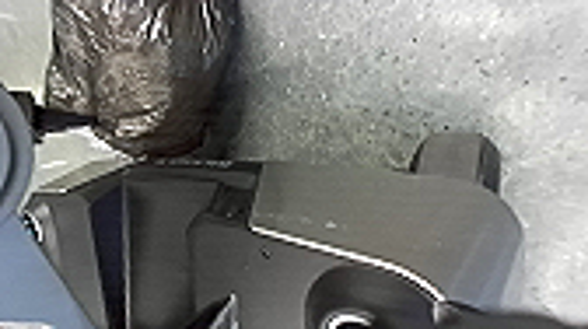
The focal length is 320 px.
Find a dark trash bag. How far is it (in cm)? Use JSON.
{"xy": [141, 47], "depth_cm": 39.5}
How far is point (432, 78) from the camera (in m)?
0.381
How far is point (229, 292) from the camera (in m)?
0.266
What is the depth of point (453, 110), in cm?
37.9
